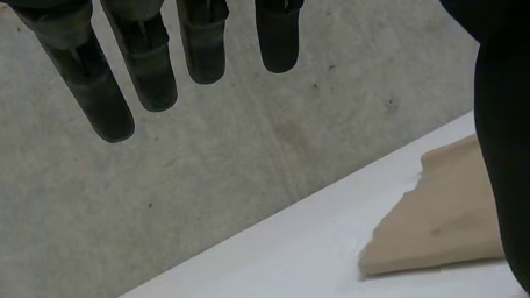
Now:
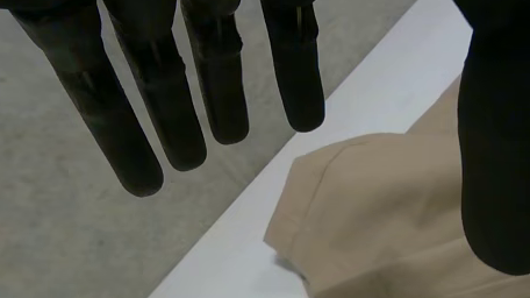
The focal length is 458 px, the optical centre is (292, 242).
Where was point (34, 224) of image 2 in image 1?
[101, 168]
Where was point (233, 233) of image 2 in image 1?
[266, 238]
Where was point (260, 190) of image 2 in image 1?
[307, 209]
